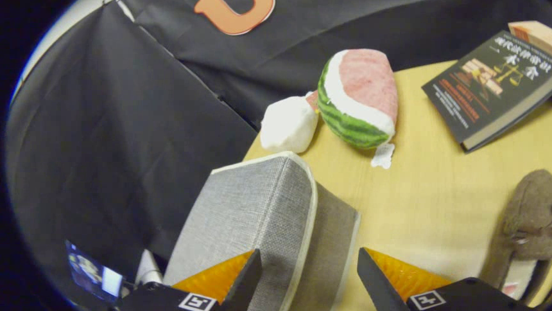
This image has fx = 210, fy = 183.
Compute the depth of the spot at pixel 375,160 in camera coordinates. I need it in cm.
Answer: 33.7
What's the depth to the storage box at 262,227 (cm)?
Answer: 15.5
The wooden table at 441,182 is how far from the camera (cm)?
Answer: 22.2
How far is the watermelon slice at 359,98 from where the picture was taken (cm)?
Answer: 30.1
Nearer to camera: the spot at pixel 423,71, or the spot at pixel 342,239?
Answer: spot at pixel 342,239
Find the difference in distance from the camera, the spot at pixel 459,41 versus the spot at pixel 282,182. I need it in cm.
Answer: 14.1
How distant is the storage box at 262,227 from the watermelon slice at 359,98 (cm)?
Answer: 26.7
